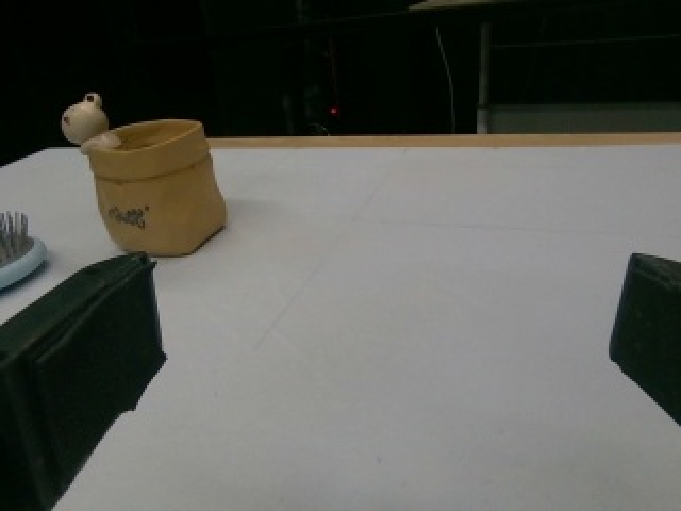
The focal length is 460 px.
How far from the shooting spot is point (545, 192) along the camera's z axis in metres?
0.326

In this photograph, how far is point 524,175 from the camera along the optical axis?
357 millimetres

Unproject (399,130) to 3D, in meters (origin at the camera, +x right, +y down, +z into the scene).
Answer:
(0.226, -0.479, 1.778)

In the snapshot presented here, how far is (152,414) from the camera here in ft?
0.644

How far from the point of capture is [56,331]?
0.219 ft

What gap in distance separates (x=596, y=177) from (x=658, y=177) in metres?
0.040

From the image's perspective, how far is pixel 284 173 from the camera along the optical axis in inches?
16.99

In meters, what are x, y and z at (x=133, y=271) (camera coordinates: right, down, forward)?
(-0.038, 0.003, 0.085)

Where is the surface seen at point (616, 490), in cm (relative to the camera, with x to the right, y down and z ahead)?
(8.6, 7.4, 14.3)

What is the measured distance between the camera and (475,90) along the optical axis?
1590 millimetres

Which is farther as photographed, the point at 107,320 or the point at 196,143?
the point at 196,143

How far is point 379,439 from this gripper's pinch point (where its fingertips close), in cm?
8.5

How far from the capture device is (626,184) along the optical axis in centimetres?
32.2

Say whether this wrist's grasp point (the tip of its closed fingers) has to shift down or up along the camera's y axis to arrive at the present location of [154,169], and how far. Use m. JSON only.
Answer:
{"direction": "up", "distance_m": 0.059}

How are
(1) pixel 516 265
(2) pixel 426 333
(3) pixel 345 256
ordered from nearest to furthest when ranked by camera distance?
(2) pixel 426 333 < (1) pixel 516 265 < (3) pixel 345 256

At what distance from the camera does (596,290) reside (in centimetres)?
22.7

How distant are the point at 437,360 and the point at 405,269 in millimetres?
76

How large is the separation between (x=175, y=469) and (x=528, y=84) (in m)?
1.688

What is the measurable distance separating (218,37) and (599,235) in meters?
1.291

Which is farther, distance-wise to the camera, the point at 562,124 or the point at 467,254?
the point at 562,124

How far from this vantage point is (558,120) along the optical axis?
1567 mm

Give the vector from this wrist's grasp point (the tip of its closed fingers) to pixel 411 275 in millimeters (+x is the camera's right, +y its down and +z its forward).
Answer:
(30, 5, 147)

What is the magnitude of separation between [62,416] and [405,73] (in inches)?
68.17

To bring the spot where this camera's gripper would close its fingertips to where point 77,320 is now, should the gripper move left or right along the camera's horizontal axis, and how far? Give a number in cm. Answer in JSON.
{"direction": "left", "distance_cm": 5.0}

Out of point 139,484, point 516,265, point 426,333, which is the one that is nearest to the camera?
point 139,484

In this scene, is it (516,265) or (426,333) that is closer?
(426,333)
